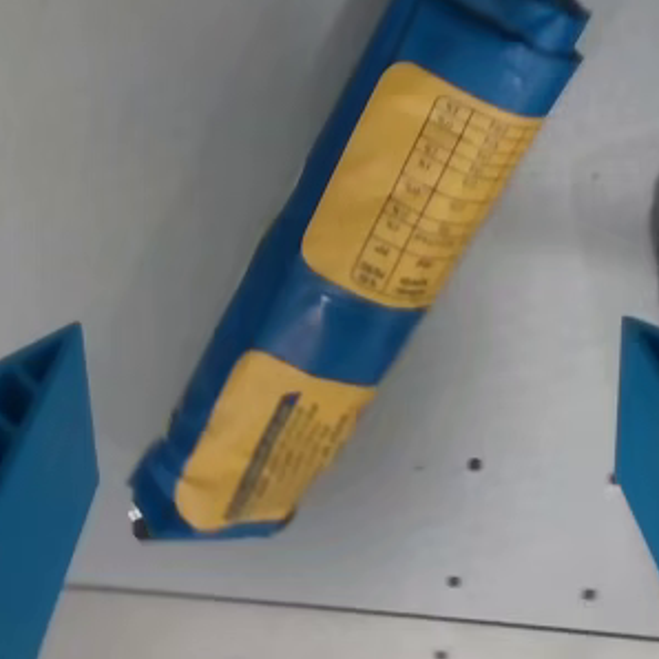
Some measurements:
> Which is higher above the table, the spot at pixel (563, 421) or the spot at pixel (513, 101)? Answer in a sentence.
The spot at pixel (513, 101) is higher.
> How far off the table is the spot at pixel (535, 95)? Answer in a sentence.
Its height is 1.1 in.
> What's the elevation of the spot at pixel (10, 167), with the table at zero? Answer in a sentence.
Its height is 0.0 in.
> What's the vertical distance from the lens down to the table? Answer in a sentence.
The camera is at 11.2 in.
